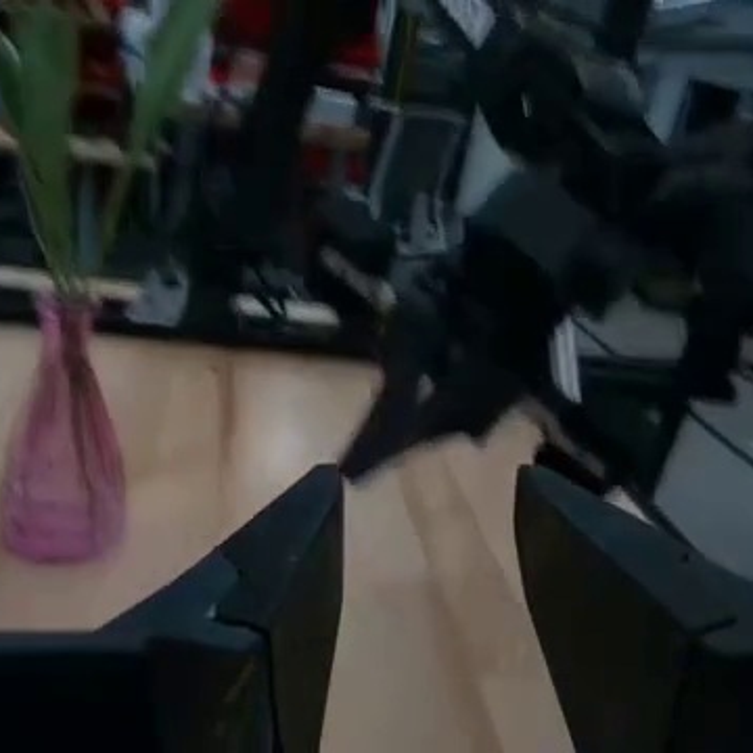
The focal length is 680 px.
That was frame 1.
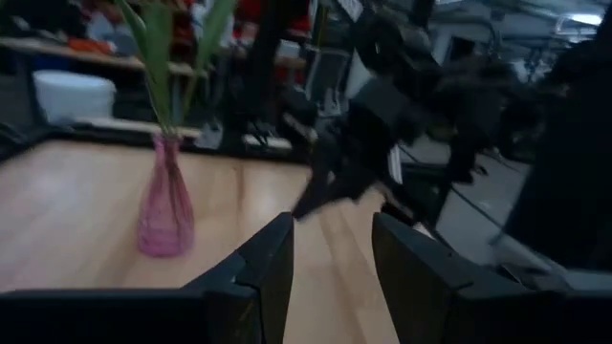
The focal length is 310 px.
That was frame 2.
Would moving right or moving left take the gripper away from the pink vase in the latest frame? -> Right.
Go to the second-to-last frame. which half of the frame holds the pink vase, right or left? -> Left.
